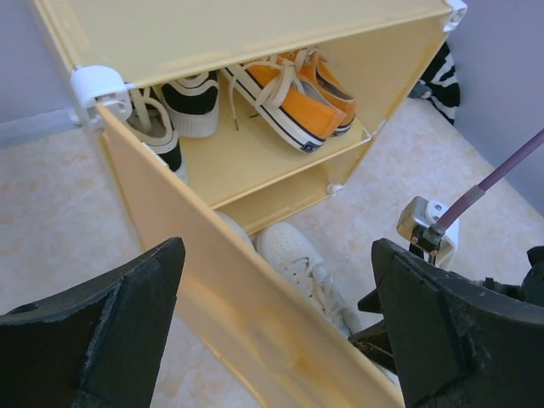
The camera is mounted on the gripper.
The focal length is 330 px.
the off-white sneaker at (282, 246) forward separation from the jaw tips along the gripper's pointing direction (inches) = 7.3
